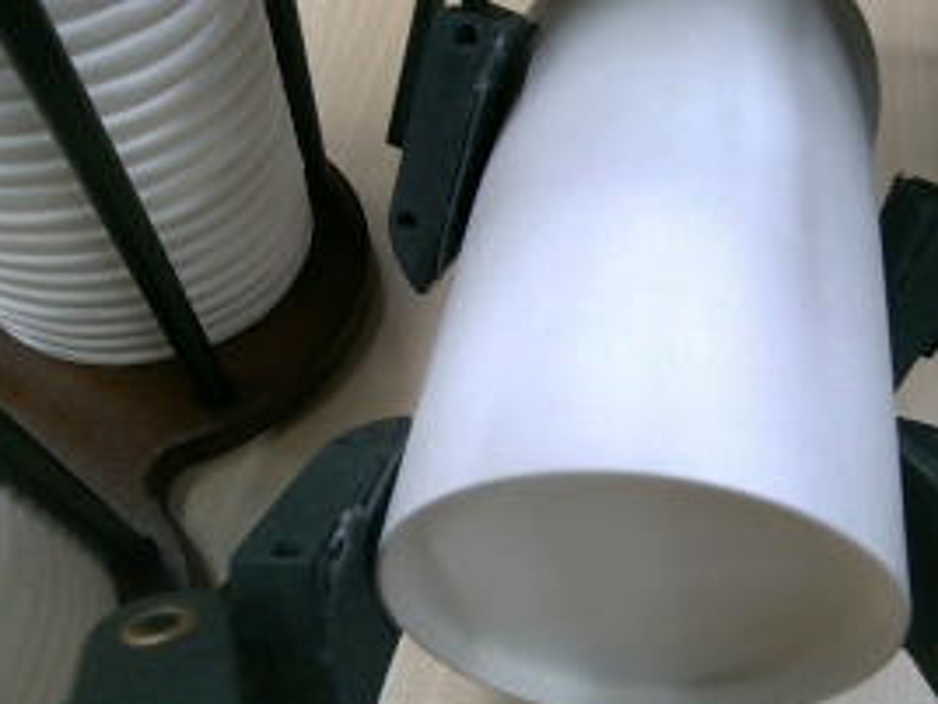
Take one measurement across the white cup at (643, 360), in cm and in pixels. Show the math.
Physical size ≈ 4.7 cm
Edges: (432, 360), (890, 360)
Apparent size = 890 - 432 = 458 px
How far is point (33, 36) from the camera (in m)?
0.090
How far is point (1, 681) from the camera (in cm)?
10.3
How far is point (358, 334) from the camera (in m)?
0.186
